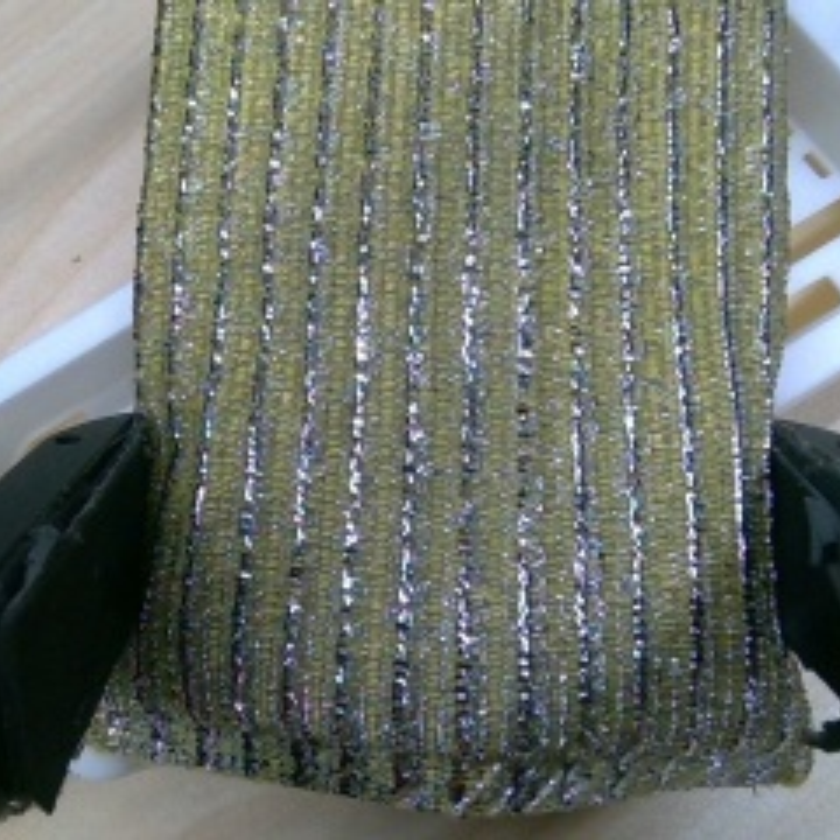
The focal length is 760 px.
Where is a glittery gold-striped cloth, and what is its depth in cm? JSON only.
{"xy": [463, 267], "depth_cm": 8.9}
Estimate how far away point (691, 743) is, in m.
0.08
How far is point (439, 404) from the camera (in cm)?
8.7
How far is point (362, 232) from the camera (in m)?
0.09
